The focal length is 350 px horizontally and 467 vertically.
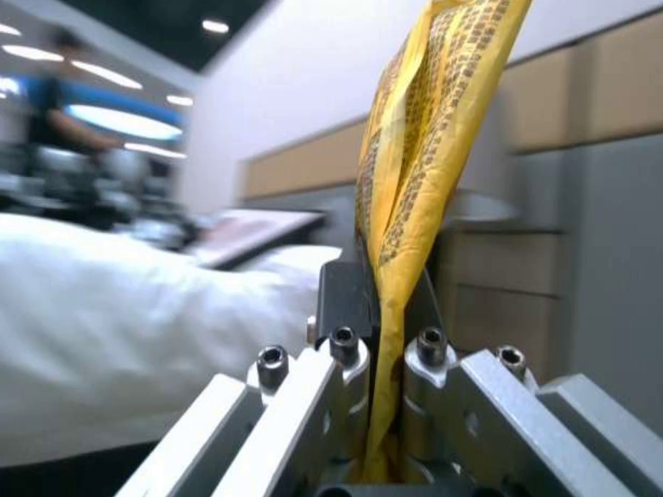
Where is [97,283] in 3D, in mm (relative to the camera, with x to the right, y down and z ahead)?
(-360, 41, 538)

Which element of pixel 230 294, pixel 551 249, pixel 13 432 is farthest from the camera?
pixel 551 249

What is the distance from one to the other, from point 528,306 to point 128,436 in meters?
0.959

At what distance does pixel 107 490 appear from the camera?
1.871ft

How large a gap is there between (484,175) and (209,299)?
2.156 feet

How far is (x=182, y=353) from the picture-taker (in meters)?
0.588

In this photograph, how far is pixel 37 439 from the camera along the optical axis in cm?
49.6

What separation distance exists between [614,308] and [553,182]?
27.8cm

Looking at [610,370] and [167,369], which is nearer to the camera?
[167,369]

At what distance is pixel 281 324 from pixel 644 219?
813mm

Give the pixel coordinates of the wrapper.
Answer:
(422, 137)

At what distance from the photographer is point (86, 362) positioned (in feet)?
1.671

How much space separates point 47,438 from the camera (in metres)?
0.503

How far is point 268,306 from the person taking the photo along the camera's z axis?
2.298ft

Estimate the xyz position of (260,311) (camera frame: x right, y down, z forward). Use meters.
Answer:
(-0.139, 0.093, 0.687)

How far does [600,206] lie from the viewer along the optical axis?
2.724 ft

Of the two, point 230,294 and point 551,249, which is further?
point 551,249

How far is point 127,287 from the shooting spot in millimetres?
559
